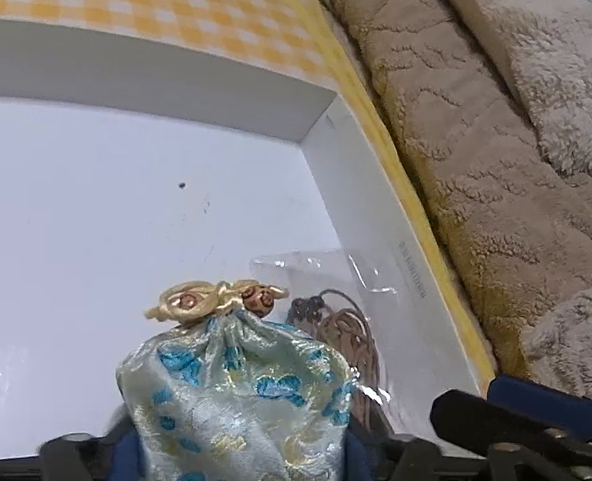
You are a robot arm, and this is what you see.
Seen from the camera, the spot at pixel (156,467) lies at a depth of 11.5 centimetres.
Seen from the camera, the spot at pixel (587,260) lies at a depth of 35.0 centimetres.
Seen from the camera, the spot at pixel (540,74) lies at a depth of 40.1 centimetres.
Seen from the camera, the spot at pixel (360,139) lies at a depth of 29.6 centimetres.
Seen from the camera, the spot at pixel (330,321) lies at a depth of 23.6 centimetres.
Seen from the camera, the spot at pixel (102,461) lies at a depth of 9.4 centimetres.
